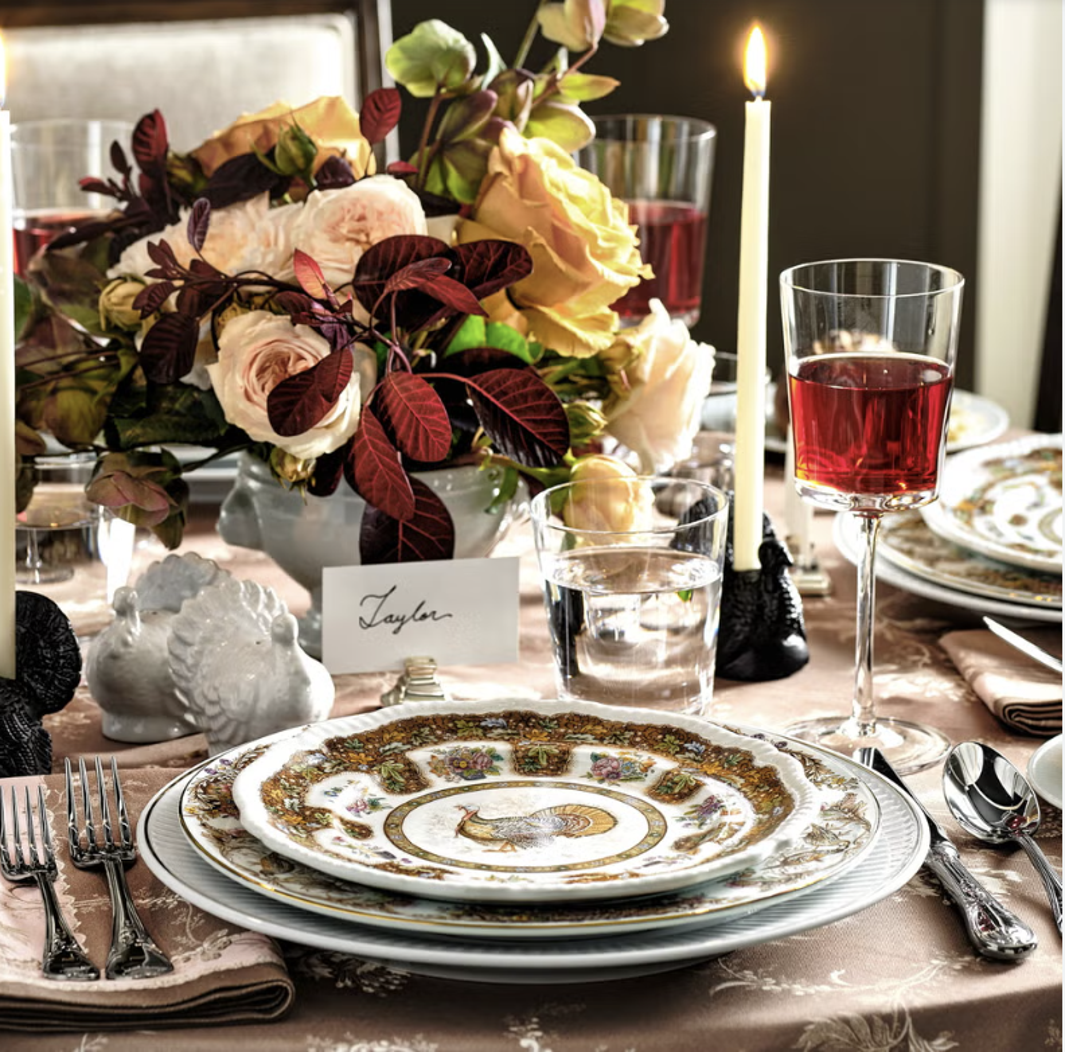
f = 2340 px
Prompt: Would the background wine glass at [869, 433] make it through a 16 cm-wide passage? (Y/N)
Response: Y.

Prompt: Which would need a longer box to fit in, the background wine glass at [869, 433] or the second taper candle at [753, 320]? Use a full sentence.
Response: Going by longest dimension, the larger of the background wine glass at [869, 433] and the second taper candle at [753, 320] is the second taper candle.

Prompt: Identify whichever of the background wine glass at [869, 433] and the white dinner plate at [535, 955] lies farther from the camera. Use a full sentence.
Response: As for the background wine glass at [869, 433] and the white dinner plate at [535, 955], the farther away is the background wine glass.

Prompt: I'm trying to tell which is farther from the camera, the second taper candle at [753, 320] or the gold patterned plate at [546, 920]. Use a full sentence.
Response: Of the two, the second taper candle at [753, 320] and the gold patterned plate at [546, 920], the farther is the second taper candle.

